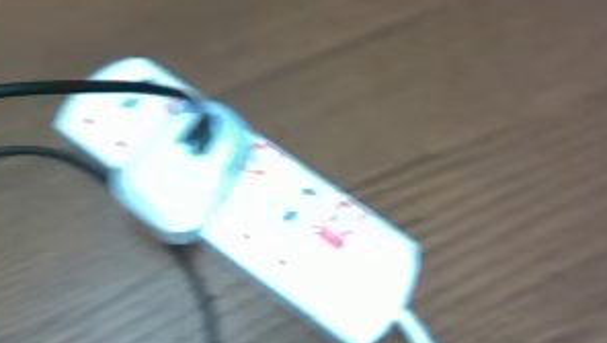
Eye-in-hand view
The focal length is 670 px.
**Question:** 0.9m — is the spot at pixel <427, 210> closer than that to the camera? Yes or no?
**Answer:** Yes.

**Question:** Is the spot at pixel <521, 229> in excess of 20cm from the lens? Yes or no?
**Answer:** Yes.

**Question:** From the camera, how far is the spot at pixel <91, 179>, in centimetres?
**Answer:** 37.2cm.

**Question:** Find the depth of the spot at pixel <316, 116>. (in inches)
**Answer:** 16.0in.

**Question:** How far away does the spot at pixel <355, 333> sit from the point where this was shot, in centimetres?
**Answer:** 33.8cm.

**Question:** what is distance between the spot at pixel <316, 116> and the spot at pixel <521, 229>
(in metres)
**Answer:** 0.129m.

